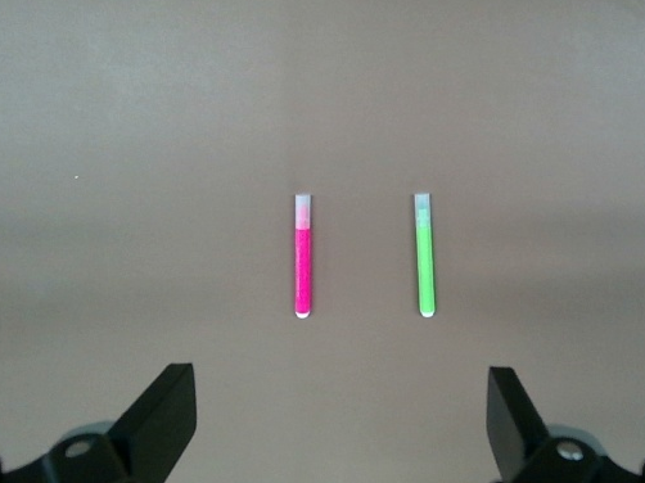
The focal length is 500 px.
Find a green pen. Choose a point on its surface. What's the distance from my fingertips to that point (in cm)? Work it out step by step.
Where the fingertips would meet: at (346, 379), depth: about 16.4 cm
Green pen: at (420, 199), depth: about 51.8 cm
Forward = object depth - fingertip depth = 51.8 - 16.4 = 35.4 cm
Right of the fingertips: about 5.3 cm
Down from the fingertips: about -5.9 cm
Distance = sqrt(forward^2 + right^2 + down^2) = sqrt(35.4^2 + 5.3^2 + (-5.9)^2) = 36.3 cm
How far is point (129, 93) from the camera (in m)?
0.509
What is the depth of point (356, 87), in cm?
50.6
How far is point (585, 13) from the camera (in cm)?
49.4
